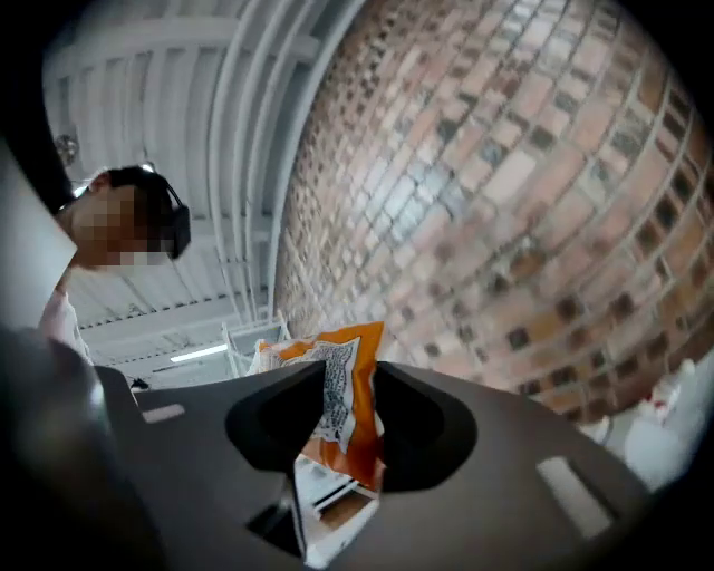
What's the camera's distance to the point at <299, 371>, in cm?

7.7 cm

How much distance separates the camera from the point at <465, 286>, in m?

0.314 m

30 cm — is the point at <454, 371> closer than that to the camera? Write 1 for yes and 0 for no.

0

